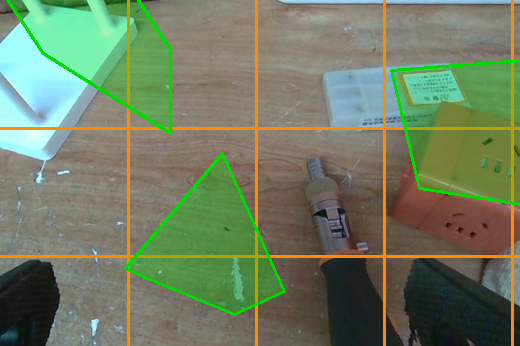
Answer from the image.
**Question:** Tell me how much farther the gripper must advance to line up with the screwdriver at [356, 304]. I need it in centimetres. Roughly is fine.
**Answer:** about 7 centimetres

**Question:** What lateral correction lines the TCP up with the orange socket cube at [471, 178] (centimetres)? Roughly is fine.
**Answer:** 12 centimetres right

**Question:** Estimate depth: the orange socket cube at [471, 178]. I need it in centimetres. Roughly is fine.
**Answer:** about 19 centimetres

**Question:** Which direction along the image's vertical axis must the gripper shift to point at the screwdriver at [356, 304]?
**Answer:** down

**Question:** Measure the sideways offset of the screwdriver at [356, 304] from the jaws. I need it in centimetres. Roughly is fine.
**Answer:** 6 centimetres right

